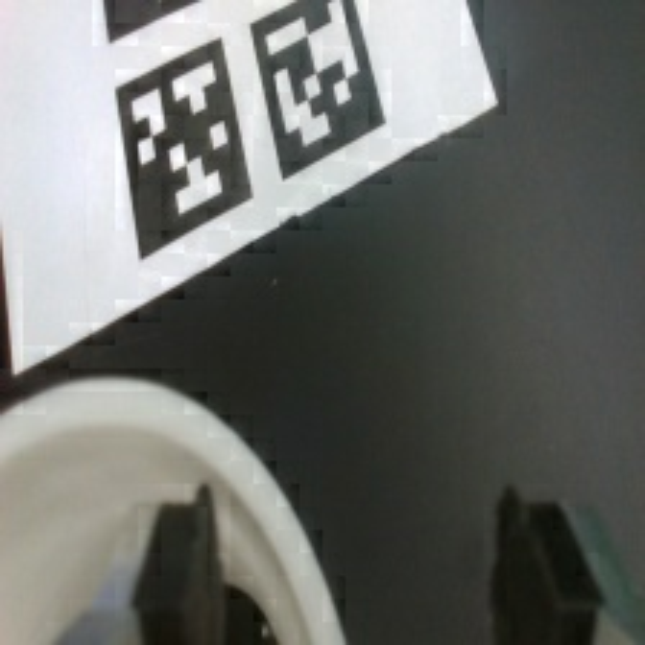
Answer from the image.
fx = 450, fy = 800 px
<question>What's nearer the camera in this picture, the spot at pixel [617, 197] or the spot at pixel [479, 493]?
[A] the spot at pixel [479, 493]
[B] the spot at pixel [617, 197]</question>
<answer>[A] the spot at pixel [479, 493]</answer>
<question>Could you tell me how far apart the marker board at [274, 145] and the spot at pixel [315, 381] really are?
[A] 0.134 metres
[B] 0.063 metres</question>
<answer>[B] 0.063 metres</answer>
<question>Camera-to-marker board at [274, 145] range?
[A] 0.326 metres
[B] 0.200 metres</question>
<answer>[B] 0.200 metres</answer>
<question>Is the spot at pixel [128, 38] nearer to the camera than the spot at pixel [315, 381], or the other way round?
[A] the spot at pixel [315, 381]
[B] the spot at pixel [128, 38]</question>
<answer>[A] the spot at pixel [315, 381]</answer>
